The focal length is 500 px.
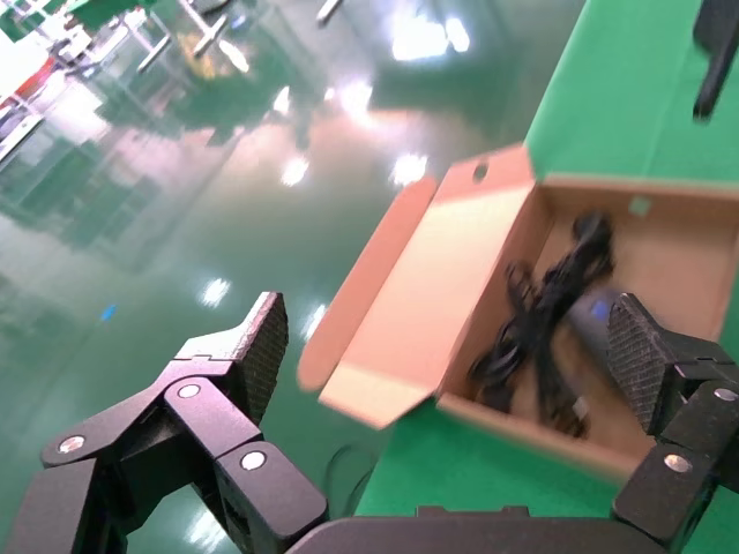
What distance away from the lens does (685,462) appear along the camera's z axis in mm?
79

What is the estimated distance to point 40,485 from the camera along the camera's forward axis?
0.282 ft

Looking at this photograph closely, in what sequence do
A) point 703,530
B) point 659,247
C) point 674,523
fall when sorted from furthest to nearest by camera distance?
point 659,247 > point 703,530 > point 674,523

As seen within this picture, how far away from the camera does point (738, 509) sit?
0.30m

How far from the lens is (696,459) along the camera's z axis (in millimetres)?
79

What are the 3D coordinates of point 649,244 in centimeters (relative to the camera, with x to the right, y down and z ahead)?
(25.1, -3.0, 42.8)

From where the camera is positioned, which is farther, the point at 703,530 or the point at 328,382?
the point at 328,382

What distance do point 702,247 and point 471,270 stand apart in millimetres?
202

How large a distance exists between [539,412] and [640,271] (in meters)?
0.15

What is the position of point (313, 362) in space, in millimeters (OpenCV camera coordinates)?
(-61, 95, 563)

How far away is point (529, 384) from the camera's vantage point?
417 mm

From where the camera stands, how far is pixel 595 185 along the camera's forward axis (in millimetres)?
444

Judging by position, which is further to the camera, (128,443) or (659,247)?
(659,247)

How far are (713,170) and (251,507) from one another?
0.51 metres

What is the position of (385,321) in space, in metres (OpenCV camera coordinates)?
(0.018, 0.048, 0.537)

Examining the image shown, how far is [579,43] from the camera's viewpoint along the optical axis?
61.8cm

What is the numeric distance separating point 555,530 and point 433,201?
549mm

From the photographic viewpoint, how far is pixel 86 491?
84 millimetres

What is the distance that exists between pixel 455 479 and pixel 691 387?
0.34 m

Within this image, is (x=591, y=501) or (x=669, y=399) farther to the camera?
(x=591, y=501)

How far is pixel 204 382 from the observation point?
0.372 ft

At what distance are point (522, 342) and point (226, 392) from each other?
34.7cm

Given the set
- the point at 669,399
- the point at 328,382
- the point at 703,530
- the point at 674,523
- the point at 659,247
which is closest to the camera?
the point at 674,523
